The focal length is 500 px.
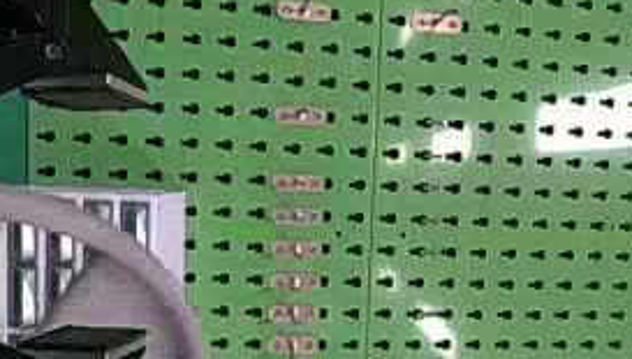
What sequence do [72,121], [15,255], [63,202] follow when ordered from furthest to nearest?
1. [72,121]
2. [15,255]
3. [63,202]

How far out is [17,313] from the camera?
0.597 metres

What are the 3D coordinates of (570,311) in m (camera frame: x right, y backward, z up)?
(0.419, -0.773, -0.217)

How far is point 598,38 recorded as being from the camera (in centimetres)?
77.1

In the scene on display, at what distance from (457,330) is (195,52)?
581 mm

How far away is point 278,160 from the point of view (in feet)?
2.484

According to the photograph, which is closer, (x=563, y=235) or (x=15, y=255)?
(x=15, y=255)

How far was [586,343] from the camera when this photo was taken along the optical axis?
78.4 centimetres

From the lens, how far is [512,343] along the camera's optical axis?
0.771 metres

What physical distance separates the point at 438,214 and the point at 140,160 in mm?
452

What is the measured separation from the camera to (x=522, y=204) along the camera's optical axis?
770mm

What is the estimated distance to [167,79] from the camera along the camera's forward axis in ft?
2.466

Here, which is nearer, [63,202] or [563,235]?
[63,202]

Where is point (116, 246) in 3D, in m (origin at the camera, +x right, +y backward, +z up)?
(-0.110, -0.284, -0.038)

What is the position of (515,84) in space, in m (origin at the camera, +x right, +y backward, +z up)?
(0.312, -0.767, 0.148)

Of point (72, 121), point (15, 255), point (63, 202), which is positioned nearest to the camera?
point (63, 202)

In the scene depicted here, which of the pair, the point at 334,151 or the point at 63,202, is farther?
the point at 334,151

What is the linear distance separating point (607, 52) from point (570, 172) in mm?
200

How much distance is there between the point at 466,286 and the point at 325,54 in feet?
1.374

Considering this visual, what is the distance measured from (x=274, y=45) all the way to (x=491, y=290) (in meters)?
0.506

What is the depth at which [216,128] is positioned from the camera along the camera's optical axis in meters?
0.754

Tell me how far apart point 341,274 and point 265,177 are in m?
0.189

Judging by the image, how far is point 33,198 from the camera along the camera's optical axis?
10.20 inches
